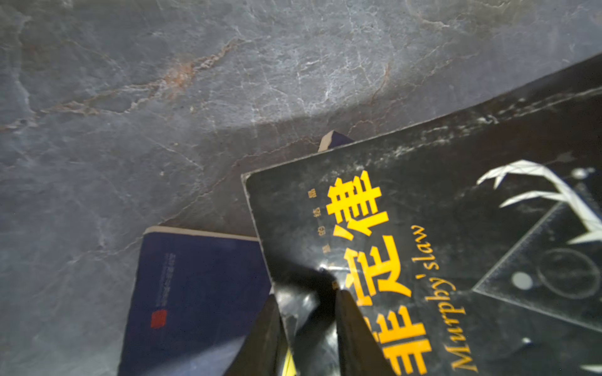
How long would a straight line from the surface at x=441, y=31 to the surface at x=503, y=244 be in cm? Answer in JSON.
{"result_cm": 14.4}
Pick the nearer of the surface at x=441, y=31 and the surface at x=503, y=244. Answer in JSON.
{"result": "surface at x=503, y=244"}
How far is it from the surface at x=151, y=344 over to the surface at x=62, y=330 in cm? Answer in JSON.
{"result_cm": 4.3}
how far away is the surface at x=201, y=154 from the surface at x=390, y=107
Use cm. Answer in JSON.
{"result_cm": 12.2}
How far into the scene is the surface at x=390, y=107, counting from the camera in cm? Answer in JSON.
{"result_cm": 14.3}
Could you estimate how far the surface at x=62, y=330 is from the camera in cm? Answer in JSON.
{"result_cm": 9.7}
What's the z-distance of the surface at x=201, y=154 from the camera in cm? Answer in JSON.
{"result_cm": 11.2}
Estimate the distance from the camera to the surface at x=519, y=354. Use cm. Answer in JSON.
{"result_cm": 8.6}
